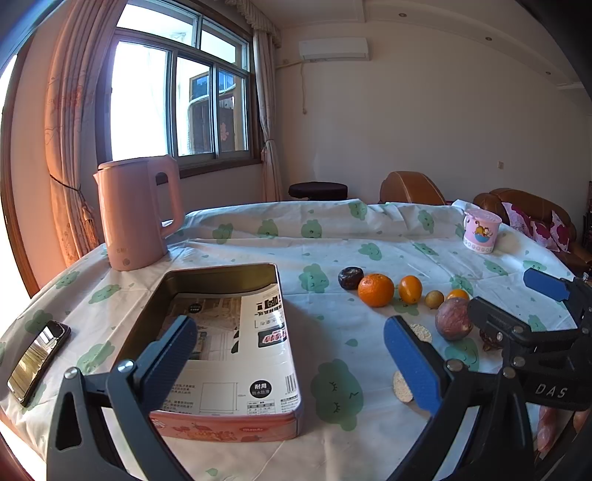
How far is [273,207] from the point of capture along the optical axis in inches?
19.97

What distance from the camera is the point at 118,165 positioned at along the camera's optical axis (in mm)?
301

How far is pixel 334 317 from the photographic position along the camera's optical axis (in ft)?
0.83

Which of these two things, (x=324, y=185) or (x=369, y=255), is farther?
(x=324, y=185)

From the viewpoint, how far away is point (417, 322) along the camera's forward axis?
0.23 metres

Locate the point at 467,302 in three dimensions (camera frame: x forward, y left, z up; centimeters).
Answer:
(18.4, -19.1, -5.4)

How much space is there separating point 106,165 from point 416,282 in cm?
54.4

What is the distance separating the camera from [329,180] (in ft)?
8.32

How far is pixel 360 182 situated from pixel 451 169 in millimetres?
1153

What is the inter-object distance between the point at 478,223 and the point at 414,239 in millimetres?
167

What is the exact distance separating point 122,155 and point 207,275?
1217 mm

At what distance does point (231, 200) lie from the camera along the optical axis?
192.7 cm

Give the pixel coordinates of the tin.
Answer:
(285,333)

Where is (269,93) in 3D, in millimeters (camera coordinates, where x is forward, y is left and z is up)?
(1979, 210, 1705)

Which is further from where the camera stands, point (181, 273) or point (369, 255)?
point (369, 255)

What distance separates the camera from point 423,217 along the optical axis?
48.0cm

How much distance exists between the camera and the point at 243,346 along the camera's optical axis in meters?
0.22

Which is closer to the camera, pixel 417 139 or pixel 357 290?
pixel 357 290
